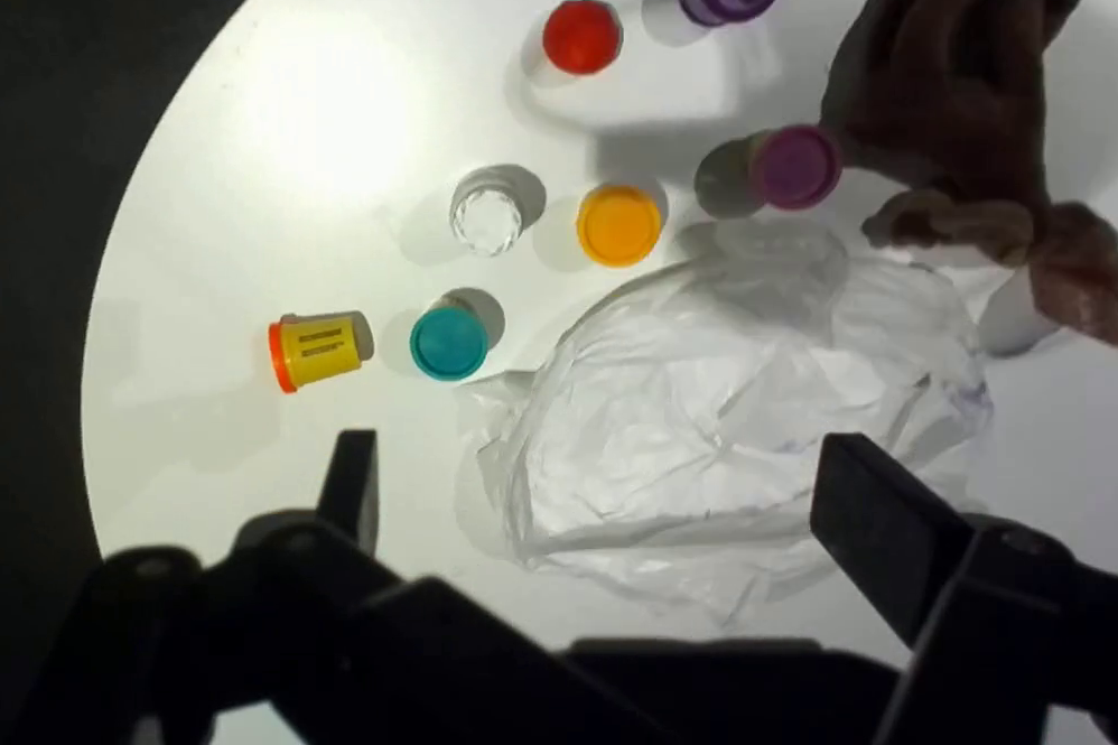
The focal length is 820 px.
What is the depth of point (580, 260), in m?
0.568
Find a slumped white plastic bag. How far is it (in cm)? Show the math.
Pixel: (782, 343)
Edges: (505, 537), (956, 291)
Apparent span = √((956 − 505)² + (537 − 291)²) = 514 px
Real span ≈ 35.0 cm
Depth = focal length × real span ÷ apparent span = 820 × 35.0 ÷ 514 = 55.8 cm
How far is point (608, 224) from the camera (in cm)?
50.4
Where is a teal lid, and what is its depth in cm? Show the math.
Pixel: (448, 334)
Edges: (410, 343), (487, 343)
Apparent span = 487 − 410 = 77 px
Real span ≈ 5.0 cm
Depth = focal length × real span ÷ apparent span = 820 × 5.0 ÷ 77 = 53.2 cm
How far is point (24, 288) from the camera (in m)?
1.402
